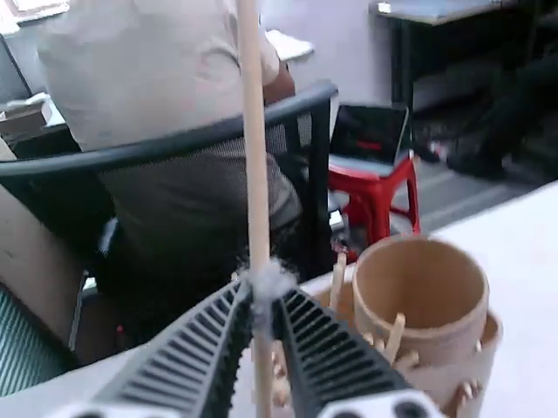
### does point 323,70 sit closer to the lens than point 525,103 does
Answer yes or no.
No.

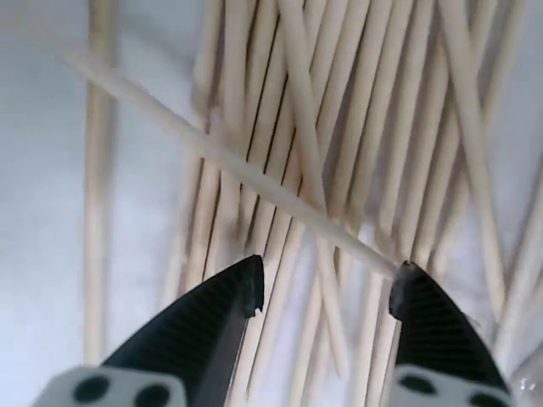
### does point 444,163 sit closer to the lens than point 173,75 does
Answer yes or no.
No.

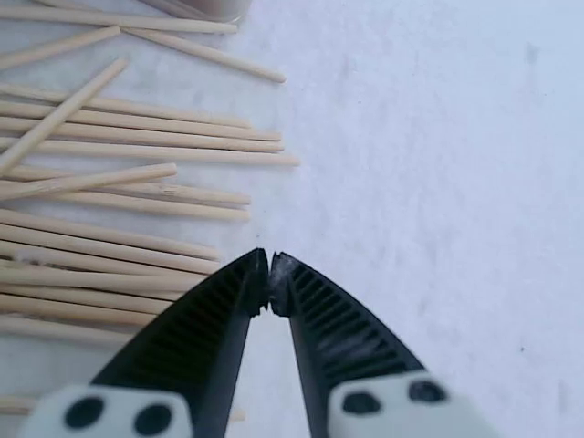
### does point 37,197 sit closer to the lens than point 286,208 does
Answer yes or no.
Yes.

